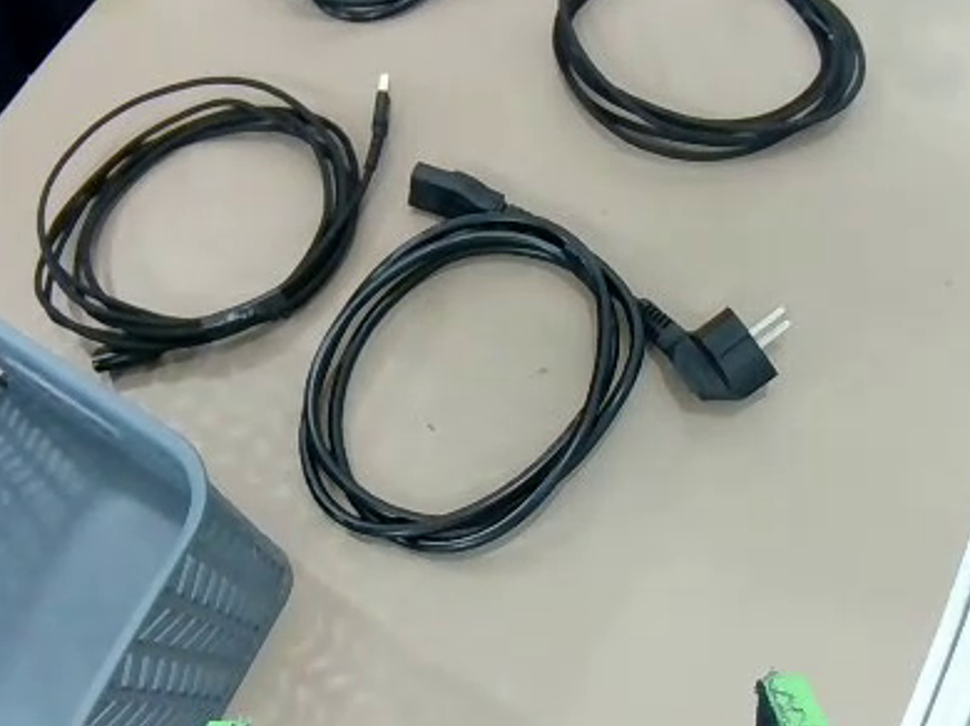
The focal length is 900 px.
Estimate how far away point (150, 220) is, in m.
0.444
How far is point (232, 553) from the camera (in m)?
0.300
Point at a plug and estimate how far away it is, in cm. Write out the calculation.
Pixel: (722, 364)
Edge pixels: (712, 399), (717, 315)
Apparent size = √((717 − 712)² + (399 − 315)²) = 84 px
Actual size ≈ 3.6 cm
Depth = focal length × actual size / apparent size = 900 × 3.6 / 84 = 38.6 cm
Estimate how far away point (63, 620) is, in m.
0.379
